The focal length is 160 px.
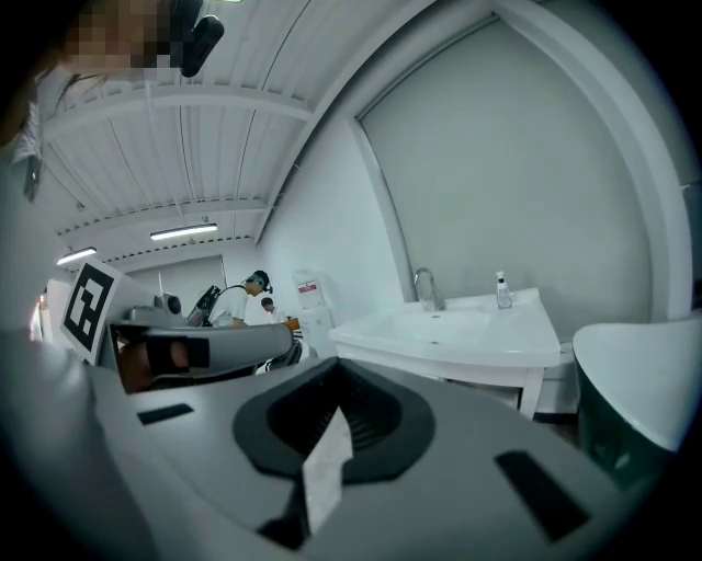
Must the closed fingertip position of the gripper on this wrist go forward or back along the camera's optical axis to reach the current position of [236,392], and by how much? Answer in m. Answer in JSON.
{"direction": "back", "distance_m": 0.048}

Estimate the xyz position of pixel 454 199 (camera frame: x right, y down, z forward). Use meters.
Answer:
(0.634, -0.475, 0.821)

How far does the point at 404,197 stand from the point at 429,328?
88.6 cm

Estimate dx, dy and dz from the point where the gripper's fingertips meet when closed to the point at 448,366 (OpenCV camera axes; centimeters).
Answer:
(33.3, 22.6, 34.5)

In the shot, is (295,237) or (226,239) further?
(226,239)

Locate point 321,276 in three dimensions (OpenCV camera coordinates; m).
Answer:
(-0.282, -0.040, 1.831)

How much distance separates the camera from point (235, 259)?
143.88 inches

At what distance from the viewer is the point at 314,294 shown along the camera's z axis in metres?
1.771

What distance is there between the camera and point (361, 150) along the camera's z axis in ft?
3.623

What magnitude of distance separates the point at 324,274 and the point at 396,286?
2.984ft

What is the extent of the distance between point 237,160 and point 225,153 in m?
0.188

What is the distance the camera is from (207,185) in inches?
66.51

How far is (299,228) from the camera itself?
2055mm

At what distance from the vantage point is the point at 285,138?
149.8 centimetres

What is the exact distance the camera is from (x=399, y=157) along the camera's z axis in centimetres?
101.2

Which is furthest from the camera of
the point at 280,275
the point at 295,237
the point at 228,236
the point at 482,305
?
the point at 228,236

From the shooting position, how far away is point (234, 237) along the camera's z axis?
11.777 ft

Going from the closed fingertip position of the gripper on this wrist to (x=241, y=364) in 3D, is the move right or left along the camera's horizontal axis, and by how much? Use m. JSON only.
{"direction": "left", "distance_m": 0.066}

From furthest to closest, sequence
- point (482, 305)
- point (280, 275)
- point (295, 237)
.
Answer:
point (280, 275) > point (295, 237) > point (482, 305)

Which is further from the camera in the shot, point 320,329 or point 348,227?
point 320,329

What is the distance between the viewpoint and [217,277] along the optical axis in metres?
3.404

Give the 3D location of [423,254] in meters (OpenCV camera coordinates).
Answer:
(0.519, -0.173, 1.053)

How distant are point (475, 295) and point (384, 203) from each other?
0.861m

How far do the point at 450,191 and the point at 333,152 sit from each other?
1.085 m

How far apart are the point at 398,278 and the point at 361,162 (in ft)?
3.016

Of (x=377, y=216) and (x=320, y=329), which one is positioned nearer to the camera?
(x=377, y=216)

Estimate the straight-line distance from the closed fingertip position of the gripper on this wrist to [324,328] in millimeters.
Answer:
1621
